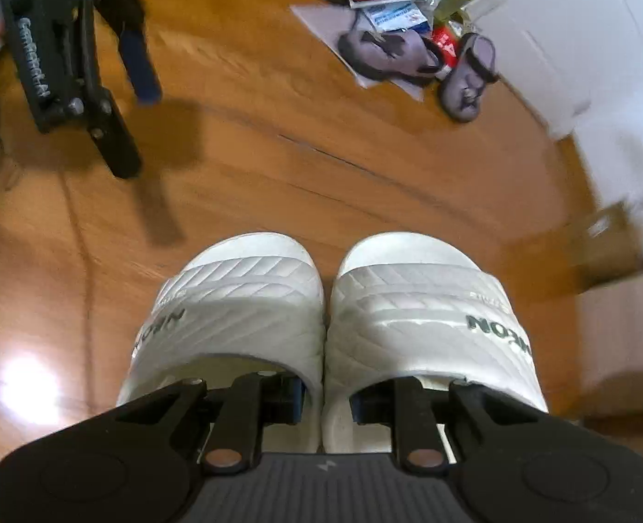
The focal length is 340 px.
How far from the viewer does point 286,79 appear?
469 millimetres

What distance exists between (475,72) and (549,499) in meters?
0.859

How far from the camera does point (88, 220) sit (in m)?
0.273

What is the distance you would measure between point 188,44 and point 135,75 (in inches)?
10.70

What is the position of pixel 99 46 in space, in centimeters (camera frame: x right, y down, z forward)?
(-28.7, -28.4, 31.4)

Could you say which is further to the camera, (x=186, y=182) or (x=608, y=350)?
(x=608, y=350)

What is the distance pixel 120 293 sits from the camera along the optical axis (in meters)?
0.276

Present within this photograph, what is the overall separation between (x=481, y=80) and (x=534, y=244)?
1.520ft

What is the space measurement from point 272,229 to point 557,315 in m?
0.881

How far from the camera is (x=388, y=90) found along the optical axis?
2.019 feet

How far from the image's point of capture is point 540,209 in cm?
94.8

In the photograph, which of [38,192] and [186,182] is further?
[186,182]

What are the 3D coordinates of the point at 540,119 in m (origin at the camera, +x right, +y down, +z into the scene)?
(1.083, -0.721, 1.370)

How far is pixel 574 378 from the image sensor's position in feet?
2.733

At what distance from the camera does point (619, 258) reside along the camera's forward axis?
880mm

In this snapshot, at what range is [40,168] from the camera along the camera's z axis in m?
0.252

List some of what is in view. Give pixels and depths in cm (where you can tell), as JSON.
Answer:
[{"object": "wooden floor", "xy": [276, 178], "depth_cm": 40.6}, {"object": "white slides", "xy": [292, 323]}]

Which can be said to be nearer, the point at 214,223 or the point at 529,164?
the point at 214,223
